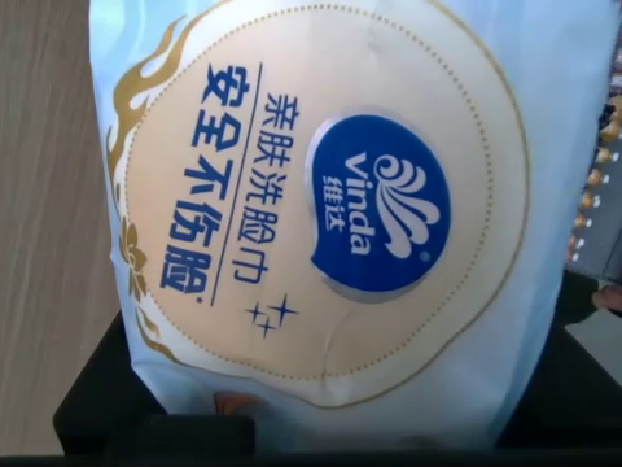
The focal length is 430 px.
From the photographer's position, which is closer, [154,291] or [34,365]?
[154,291]

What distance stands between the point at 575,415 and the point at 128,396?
73 mm

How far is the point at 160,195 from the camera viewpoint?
0.062 metres

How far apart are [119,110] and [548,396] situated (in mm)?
83

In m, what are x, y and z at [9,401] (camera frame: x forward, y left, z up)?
(0.286, 0.216, -0.121)

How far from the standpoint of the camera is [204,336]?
0.064m

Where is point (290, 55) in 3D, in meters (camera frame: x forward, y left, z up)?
(0.058, 0.003, 0.024)

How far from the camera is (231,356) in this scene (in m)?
0.064

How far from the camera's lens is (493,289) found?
2.46 inches

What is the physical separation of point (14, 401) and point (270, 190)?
1.099 ft

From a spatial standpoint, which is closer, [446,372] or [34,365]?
[446,372]

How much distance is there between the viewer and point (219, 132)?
60 millimetres

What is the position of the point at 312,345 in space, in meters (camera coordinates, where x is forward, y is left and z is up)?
(0.063, 0.000, -0.017)

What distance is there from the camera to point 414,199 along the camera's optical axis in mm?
59

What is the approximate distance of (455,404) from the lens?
66 mm

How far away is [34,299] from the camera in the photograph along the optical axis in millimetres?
277

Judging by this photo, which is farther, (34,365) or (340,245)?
(34,365)

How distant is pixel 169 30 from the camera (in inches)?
2.33

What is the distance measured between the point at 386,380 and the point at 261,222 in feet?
0.098

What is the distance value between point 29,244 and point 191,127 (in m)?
0.262
